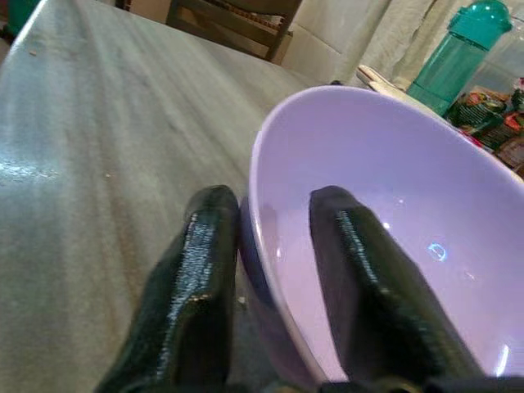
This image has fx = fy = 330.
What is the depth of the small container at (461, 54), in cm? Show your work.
Real size ≈ 6.4 cm
Edges: (443, 39), (477, 66)
Size in pixels = sqrt((477 - 443)^2 + (66 - 39)^2) = 43 px
Depth = focal length * real size / size in pixels = 330 * 6.4 / 43 = 49.1 cm
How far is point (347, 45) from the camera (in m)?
1.080
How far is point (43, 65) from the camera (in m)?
0.222
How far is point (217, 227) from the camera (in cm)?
7.3
